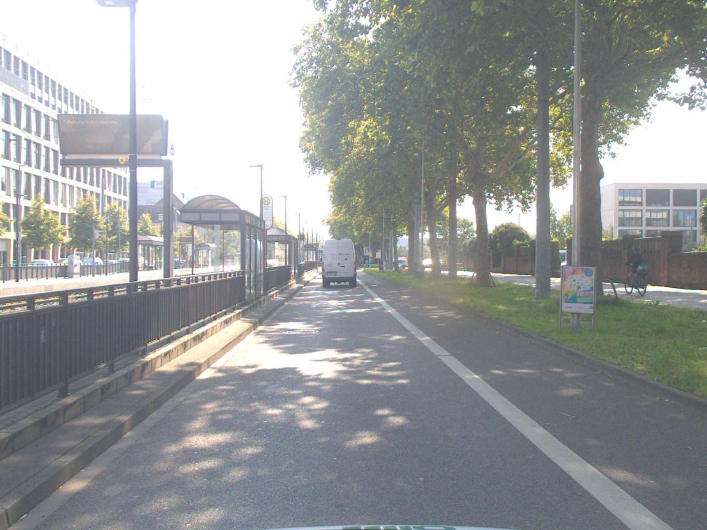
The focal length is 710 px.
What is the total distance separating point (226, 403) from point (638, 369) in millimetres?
5106

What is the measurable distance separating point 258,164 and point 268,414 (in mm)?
19960

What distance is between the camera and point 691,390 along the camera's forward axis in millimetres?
7861

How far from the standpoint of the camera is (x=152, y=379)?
28.8ft

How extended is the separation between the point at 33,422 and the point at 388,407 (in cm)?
340

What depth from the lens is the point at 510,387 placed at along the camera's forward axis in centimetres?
854

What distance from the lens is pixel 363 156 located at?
49.7 metres

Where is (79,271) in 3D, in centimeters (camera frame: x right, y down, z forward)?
(-1823, 41, 4770)

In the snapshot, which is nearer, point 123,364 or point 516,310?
point 123,364

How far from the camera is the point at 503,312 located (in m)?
17.8

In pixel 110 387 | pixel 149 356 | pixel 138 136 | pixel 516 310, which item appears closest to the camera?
pixel 110 387

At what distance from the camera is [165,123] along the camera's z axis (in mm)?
11640

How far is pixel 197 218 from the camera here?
20.2 metres

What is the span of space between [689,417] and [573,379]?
2.27 meters

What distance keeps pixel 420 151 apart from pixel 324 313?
25.5 metres

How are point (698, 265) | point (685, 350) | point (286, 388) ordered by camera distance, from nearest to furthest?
point (286, 388)
point (685, 350)
point (698, 265)

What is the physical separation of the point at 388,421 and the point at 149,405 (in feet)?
8.06

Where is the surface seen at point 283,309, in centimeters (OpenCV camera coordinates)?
(-225, 137, 2303)

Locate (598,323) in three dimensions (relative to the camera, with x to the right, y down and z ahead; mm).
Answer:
(5070, 1167, 14749)

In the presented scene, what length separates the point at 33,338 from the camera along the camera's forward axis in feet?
19.5

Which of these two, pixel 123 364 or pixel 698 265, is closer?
pixel 123 364

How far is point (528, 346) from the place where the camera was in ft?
40.2

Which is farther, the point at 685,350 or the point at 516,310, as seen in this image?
the point at 516,310
